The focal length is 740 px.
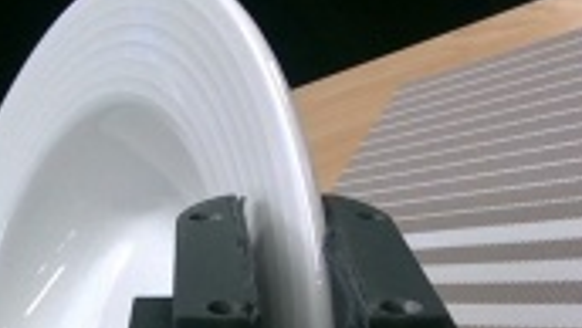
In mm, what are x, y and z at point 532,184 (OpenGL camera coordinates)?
(110, -10, -351)

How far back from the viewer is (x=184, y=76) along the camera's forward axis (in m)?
0.14

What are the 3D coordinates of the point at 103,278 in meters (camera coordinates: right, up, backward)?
(-0.053, -0.033, -0.202)

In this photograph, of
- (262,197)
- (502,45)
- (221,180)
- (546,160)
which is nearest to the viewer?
(262,197)

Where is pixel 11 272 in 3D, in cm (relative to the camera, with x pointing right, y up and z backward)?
(-8.5, -3.3, -21.4)

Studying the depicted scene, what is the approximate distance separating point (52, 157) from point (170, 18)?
7.8 cm

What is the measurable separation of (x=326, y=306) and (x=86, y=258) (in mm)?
140

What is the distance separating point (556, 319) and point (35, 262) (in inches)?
7.44

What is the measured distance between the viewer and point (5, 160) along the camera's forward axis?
0.21m

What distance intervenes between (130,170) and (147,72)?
0.04 m

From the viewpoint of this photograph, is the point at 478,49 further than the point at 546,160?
Yes

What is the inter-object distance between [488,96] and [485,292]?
0.512 ft

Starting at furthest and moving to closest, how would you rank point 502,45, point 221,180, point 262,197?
point 502,45
point 221,180
point 262,197

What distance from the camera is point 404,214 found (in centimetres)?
39.8

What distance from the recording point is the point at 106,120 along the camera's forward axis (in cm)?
17.6

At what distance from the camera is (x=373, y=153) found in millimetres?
471

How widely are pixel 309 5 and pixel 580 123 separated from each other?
121.7cm

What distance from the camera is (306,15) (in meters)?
1.54

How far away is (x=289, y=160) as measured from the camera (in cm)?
9.1

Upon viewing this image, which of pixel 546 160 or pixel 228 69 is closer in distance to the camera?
pixel 228 69

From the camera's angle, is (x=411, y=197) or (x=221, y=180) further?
(x=411, y=197)

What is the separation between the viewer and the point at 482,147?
40.1 centimetres

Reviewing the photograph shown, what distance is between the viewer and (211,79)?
0.12 m
